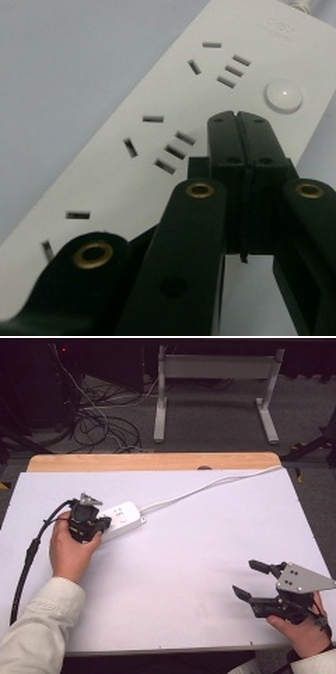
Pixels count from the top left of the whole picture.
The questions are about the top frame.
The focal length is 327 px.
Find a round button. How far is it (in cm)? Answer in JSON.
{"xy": [284, 95], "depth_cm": 13.1}
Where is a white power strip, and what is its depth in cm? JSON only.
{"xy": [143, 156], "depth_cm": 12.0}
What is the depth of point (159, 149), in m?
0.122
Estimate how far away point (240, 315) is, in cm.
12.6
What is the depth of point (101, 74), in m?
0.169
